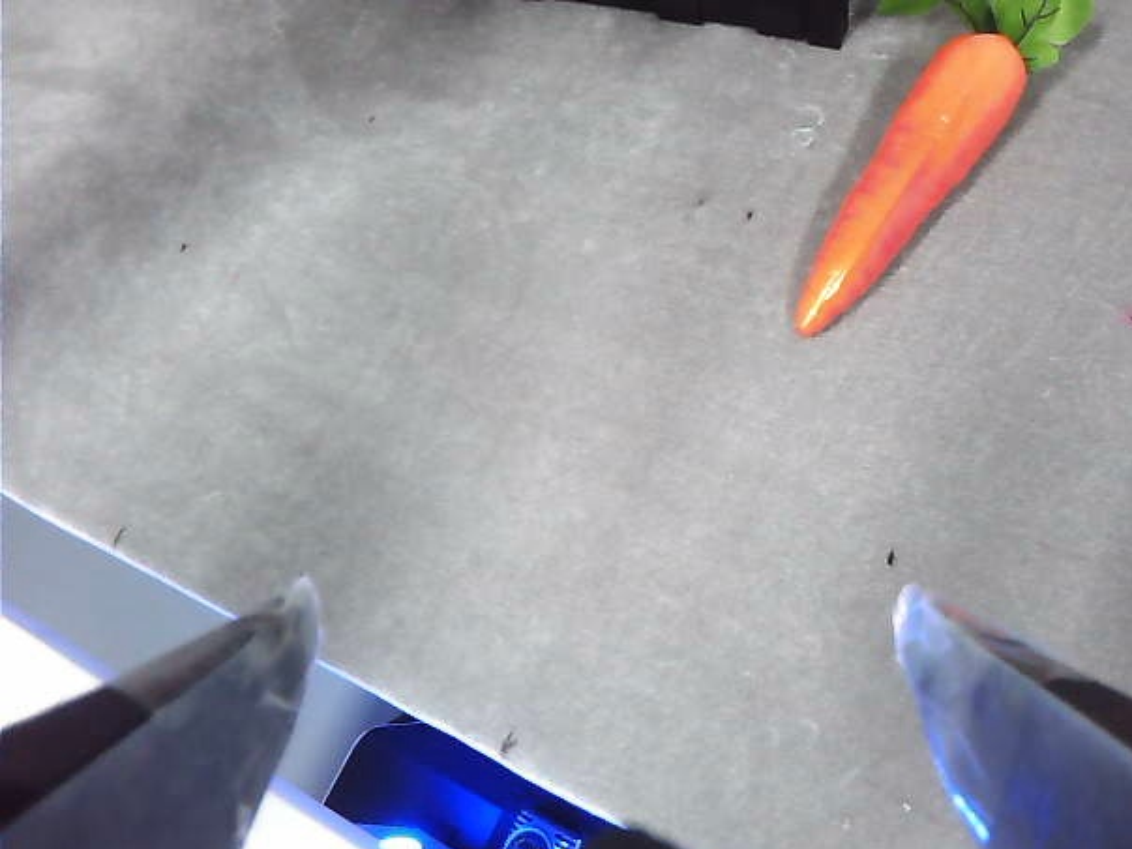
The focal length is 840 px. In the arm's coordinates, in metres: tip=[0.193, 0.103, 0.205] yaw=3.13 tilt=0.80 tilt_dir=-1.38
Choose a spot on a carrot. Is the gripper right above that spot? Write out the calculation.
Carrot: at (917, 160)
Spot straight below the gripper: (716, 727)
Error right in the picture ~ 0.093 m
Error up in the picture ~ 0.212 m
Picture right, in the arm's axes = (cos(yaw), sin(yaw)) = (cos(3.13), sin(3.13)) = (-1.000, 0.012)
Picture up, in the arm's axes = (-sin(yaw), cos(yaw)) = (-0.012, -1.000)
Move = error right * picture right + error up * picture up = 0.093 * (-1.000, 0.012) + 0.212 * (-0.012, -1.000) = (-0.096, -0.211) m
Target = tip + move = (0.193, 0.103) + (-0.096, -0.211) = (0.097, -0.108) m
Distance to move = sqrt((-0.096)**2 + (-0.211)**2) = 0.232 m
Lined up (within 0.02 m)? 0.232 >= 0.02, so no
